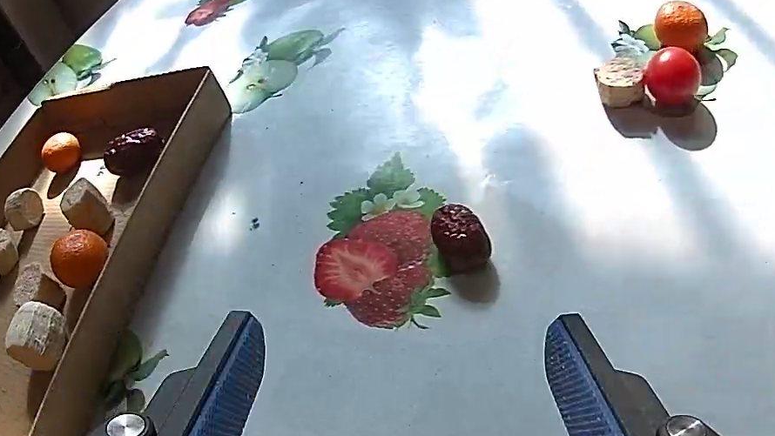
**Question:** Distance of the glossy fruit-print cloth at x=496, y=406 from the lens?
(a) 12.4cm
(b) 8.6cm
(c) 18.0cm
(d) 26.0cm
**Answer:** c

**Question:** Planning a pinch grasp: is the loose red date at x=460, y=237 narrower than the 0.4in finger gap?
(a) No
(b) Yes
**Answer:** a

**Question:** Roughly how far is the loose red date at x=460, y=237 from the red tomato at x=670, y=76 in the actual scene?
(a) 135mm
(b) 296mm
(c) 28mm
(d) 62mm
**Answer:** a

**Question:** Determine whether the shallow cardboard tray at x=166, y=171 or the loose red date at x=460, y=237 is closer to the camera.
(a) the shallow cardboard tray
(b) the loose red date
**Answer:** b

